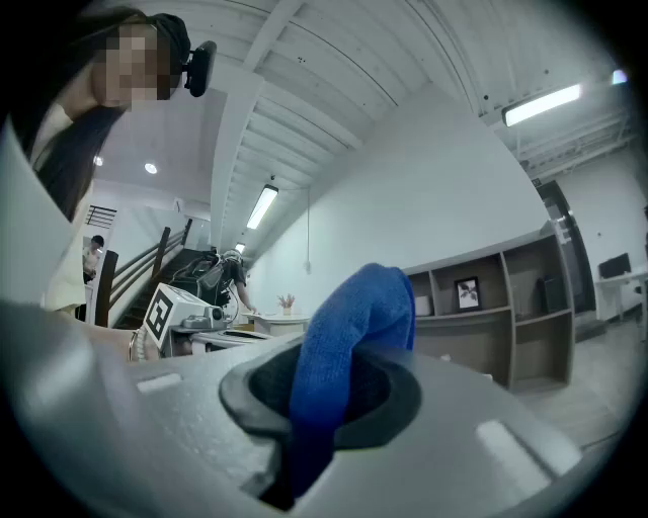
Next, the distance between the surface at (x=410, y=194) and the surface at (x=392, y=158).
(a) 196.5cm
(b) 421.5cm
(c) 42.7cm
(d) 91.6cm
(c)
Is the surface at (x=392, y=158) in front of the surface at (x=358, y=139), as seen from the camera?
(a) Yes
(b) No
(a)
Which one is less deep in the scene, the surface at (x=410, y=194) or the surface at (x=237, y=145)?
(a) the surface at (x=237, y=145)
(b) the surface at (x=410, y=194)
(b)
Judge whether the surface at (x=391, y=304) lies more than 6cm away from the camera.
(a) Yes
(b) No
(a)
